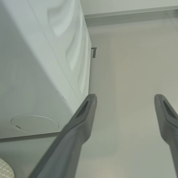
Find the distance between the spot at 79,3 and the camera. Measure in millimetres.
625 mm
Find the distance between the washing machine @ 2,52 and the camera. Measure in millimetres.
250 mm
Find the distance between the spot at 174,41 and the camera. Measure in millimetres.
678 mm
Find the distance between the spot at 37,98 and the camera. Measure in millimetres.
331 mm
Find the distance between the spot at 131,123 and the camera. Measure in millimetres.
451 mm
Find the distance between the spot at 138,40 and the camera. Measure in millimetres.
746 mm
